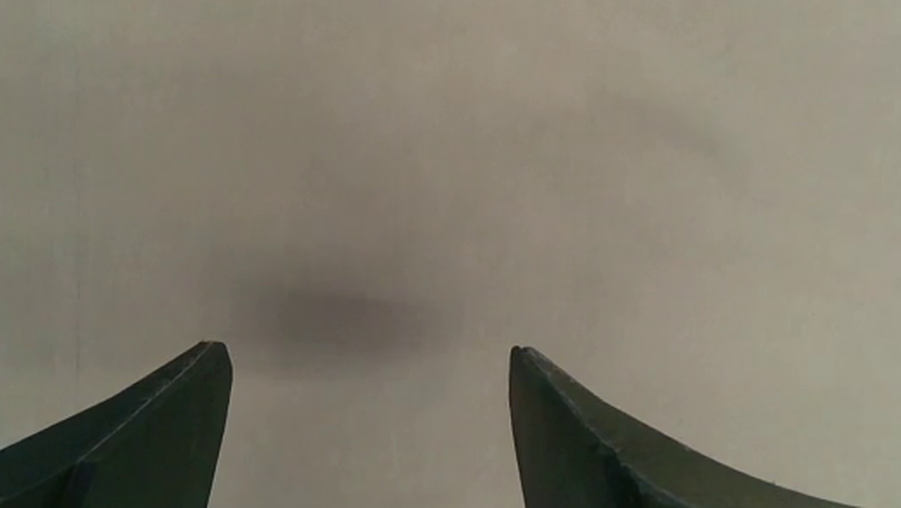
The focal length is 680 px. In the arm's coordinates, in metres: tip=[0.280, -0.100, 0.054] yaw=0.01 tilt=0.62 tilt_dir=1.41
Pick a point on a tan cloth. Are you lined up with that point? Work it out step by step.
Tan cloth: pixel (365, 106)
Spot straight below the gripper: (355, 299)
Error right in the picture ≈ 0.003 m
Error up in the picture ≈ 0.054 m
Picture right, in the arm's axes = (cos(yaw), sin(yaw)) = (cos(0.01), sin(0.01)) = (1.000, 0.010)
Picture up, in the arm's axes = (-sin(yaw), cos(yaw)) = (-0.010, 1.000)
Move = error right · picture right + error up · picture up = 0.003 · (1.000, 0.010) + 0.054 · (-0.010, 1.000) = (0.002, 0.054) m
Goal = tip + move = (0.280, -0.100) + (0.002, 0.054) = (0.282, -0.046) m
Distance to move = √(0.002² + 0.054²) = 0.054 m
Lined up (within 0.02 m)? 0.054 ≥ 0.02, so no
